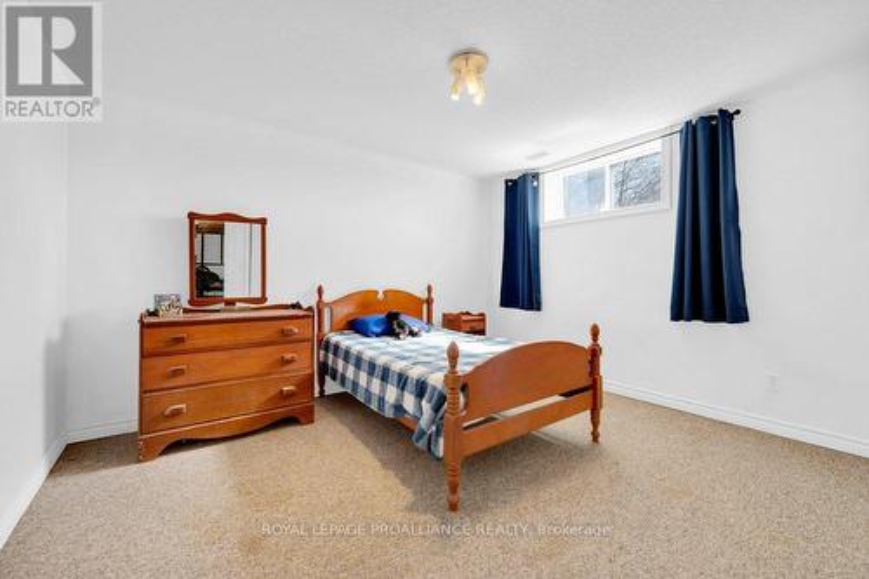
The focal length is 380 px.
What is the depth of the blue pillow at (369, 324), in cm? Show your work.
Edge pixels: (349, 328), (389, 324)
Physical span ≈ 38.9 cm
Span in pixels = sqrt((389 - 349)^2 + (328 - 324)^2) = 40 px
Depth = focal length * physical span / span in pixels = 380 * 38.9 / 40 = 369.6 cm
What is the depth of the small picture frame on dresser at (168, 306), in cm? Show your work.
Edge pixels: (153, 305), (183, 305)
Physical span ≈ 21.6 cm
Span in pixels = 183 - 153 = 30 px
Depth = focal length * physical span / span in pixels = 380 * 21.6 / 30 = 273.6 cm
